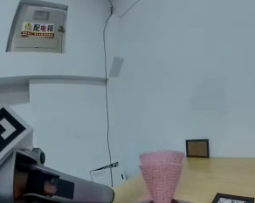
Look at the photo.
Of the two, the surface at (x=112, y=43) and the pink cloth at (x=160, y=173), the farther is the surface at (x=112, y=43).
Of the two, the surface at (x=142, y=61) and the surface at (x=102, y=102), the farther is the surface at (x=102, y=102).
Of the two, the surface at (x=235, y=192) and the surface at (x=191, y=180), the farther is the surface at (x=191, y=180).
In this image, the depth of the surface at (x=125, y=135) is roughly 1.242 m.
